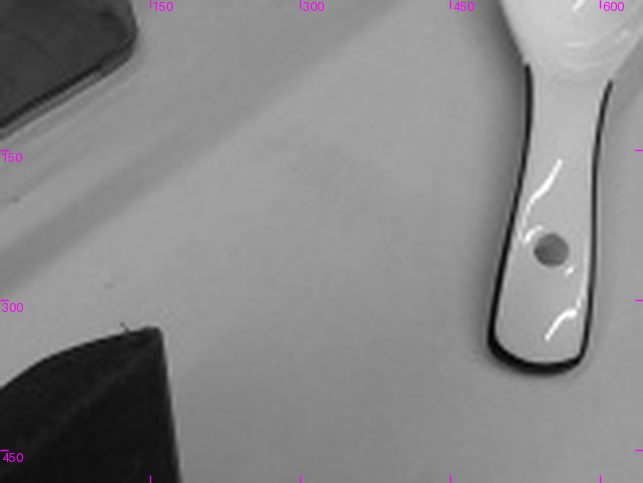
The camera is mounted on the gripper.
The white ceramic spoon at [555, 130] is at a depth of 161 millimeters.
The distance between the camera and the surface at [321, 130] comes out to 183 millimeters.
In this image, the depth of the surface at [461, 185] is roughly 172 millimeters.
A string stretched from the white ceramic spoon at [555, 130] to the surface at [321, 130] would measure 50 millimeters.
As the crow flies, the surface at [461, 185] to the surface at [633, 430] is 62 millimeters.
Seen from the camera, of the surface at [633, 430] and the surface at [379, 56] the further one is the surface at [379, 56].
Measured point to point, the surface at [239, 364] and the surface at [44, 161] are 62 millimeters apart.
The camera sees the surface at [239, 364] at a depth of 148 millimeters.
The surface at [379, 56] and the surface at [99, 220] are 72 millimeters apart.
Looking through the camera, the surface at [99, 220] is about 170 millimeters away.
